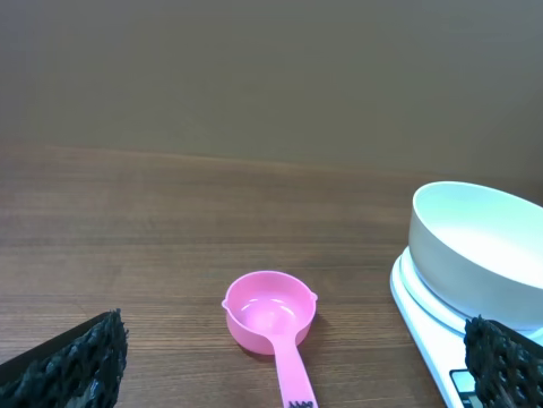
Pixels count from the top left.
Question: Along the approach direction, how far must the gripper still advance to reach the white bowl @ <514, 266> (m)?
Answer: Around 0.24 m forward.

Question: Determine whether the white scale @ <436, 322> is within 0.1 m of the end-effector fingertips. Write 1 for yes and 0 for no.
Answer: 0

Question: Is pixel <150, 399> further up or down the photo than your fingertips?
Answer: In the photo, pixel <150, 399> appears further down.

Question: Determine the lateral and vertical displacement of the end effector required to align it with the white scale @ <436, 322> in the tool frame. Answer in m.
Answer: Go 0.11 m to the right and 0.16 m down.

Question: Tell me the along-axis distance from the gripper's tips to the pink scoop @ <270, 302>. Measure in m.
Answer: Looks like 0.19 m.

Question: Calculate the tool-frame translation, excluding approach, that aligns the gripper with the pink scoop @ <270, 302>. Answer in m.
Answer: Aligning the claw with the pink scoop @ <270, 302> in the gripper's own frame takes 0.03 m to the left and 0.15 m down.

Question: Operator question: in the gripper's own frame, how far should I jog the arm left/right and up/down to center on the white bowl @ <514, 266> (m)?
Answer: Aligning the claw with the white bowl @ <514, 266> in gripper coordinates takes 0.22 m to the right and 0.15 m down.

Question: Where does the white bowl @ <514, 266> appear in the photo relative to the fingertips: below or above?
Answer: The white bowl @ <514, 266> appears above the fingertips in the photo.

